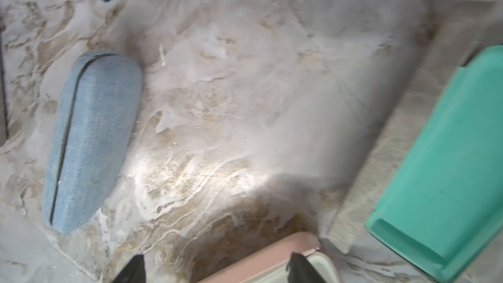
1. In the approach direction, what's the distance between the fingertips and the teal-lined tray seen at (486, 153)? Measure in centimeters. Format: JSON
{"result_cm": 9.0}
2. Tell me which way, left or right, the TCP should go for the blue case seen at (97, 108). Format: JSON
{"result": "left"}
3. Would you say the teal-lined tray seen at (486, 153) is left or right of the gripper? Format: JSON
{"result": "right"}
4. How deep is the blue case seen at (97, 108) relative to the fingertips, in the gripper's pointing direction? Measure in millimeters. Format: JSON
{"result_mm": 96}
